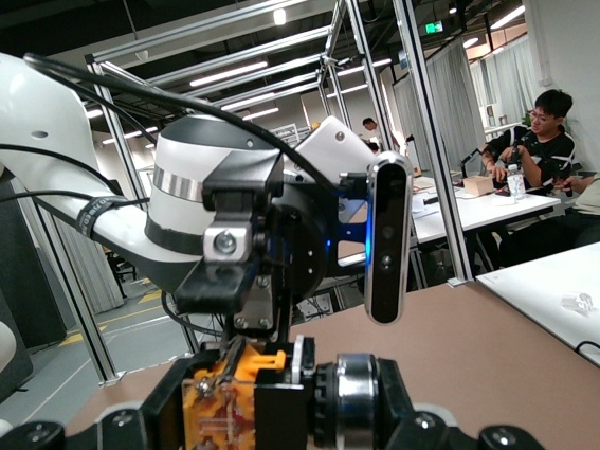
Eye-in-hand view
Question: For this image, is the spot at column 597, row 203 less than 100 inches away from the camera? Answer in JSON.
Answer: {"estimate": true}

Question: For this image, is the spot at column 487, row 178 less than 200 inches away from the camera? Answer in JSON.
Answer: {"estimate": true}

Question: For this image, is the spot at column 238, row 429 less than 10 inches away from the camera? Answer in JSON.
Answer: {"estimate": true}

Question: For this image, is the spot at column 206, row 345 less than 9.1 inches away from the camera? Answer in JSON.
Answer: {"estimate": true}

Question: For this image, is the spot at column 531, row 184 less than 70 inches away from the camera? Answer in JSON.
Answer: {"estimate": false}

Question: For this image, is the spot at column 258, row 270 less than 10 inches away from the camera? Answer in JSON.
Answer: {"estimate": true}

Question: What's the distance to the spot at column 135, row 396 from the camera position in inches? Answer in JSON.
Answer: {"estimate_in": 44.4}

